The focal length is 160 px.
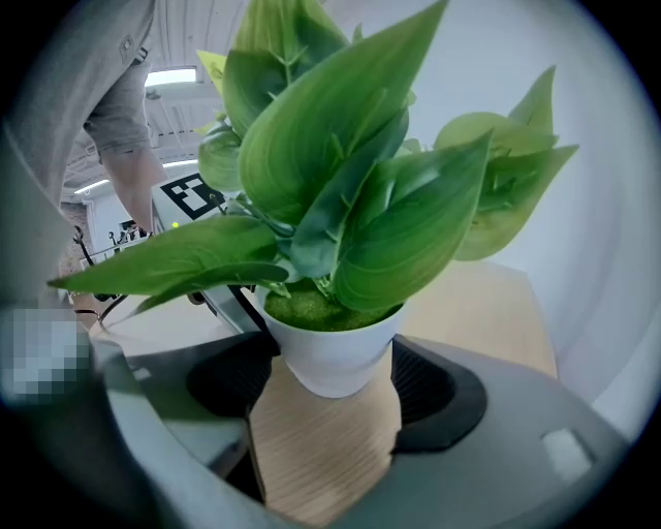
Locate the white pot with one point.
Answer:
[332, 351]

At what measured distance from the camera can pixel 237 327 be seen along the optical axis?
129mm
